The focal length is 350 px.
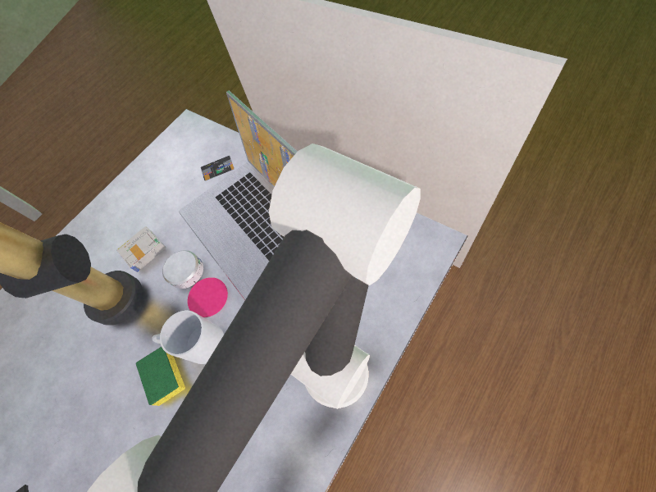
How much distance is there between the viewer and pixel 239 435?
29.4 centimetres

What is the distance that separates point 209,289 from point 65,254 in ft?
0.895

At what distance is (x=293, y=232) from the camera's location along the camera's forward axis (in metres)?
0.295

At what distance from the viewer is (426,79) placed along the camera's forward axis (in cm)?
78.9

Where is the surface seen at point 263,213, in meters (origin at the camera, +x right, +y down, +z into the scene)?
(-0.157, -0.079, 0.849)

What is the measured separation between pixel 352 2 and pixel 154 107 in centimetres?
146.5

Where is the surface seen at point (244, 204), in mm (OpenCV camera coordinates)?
(-207, -103, 869)

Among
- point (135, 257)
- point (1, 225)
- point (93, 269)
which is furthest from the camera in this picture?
point (135, 257)

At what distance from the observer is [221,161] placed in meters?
0.960

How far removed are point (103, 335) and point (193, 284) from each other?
0.734 feet

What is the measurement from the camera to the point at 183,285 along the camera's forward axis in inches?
30.74

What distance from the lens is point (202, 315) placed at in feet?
2.492

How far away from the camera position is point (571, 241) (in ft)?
4.586

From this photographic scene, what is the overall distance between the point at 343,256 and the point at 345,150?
982 mm

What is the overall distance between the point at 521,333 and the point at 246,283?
1.042 metres

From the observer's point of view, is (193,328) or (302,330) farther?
(193,328)

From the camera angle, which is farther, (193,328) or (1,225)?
(193,328)

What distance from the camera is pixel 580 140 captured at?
160.5 cm

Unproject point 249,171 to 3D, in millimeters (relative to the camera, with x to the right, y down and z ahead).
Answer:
(-205, -195, 914)

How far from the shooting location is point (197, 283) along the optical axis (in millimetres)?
797

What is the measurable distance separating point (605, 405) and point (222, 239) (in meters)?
1.310

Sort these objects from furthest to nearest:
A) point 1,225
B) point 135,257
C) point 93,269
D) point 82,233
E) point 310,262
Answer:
point 82,233 > point 135,257 > point 93,269 > point 1,225 > point 310,262

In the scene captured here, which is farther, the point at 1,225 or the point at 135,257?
the point at 135,257
